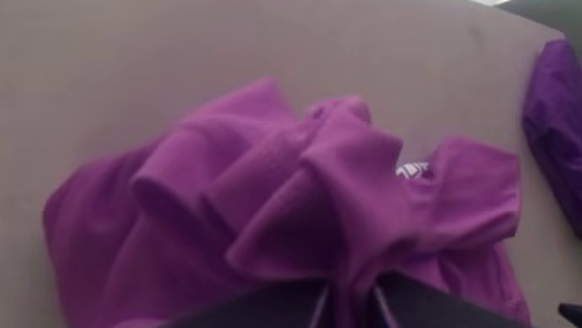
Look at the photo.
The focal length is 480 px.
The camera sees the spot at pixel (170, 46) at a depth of 28.0 centimeters.
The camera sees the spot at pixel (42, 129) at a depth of 23.0 centimeters.
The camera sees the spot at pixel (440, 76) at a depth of 44.2 centimeters.
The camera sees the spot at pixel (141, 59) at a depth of 26.8 centimeters.
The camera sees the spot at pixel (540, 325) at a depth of 52.4 centimeters.
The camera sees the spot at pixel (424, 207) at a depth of 34.6 centimeters.
